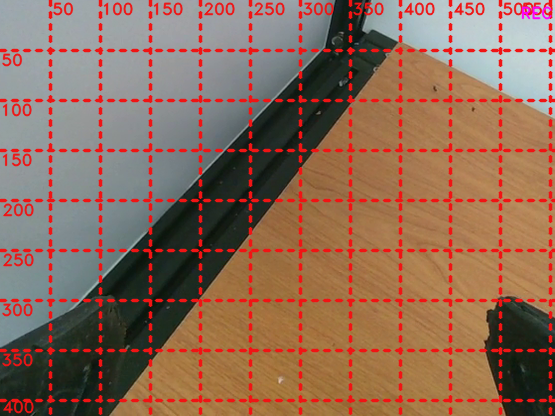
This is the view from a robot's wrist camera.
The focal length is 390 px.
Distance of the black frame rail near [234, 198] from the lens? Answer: About 30.6 centimeters.
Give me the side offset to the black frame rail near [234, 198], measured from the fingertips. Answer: Left: 5.5 centimeters.
